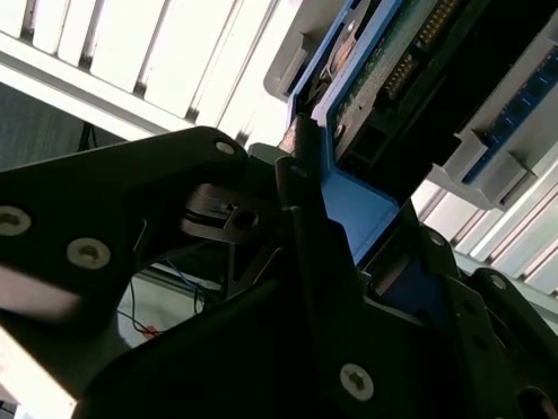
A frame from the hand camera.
The distance between the lens and the spot at (111, 36) is 30.3 cm.
Taking depth into account, the spot at (1, 342) and the spot at (541, 368) are 10.2 cm apart.
Going straight from the spot at (66, 259) to the spot at (10, 376) covers 1.9 cm.
Relative to the spot at (1, 342), the spot at (374, 62) is further back by 7.0 cm.
The depth of the spot at (541, 368) is 9.5 cm.
Relative to the camera, the spot at (66, 259) sits at a depth of 6.8 cm.
distance from the spot at (374, 62) to the spot at (112, 171) is roughly 8.8 cm
The depth at the spot at (10, 376) is 6.8 cm.
